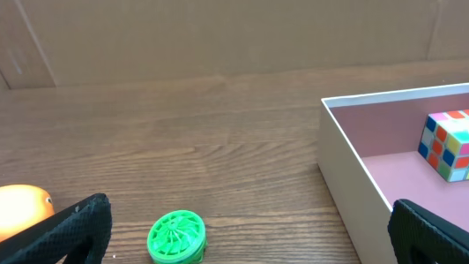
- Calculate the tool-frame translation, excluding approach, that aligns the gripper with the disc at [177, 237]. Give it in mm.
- 64 mm left; 138 mm down.
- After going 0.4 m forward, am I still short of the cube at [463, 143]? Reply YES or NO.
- NO.
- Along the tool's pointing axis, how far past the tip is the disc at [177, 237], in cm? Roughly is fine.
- 10 cm.
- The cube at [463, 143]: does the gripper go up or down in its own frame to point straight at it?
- Down.
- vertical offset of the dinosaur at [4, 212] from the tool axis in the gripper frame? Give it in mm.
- 127 mm down.
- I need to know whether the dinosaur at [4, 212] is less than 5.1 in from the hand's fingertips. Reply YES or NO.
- NO.
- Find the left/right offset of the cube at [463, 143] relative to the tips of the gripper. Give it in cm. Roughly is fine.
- 21 cm right.
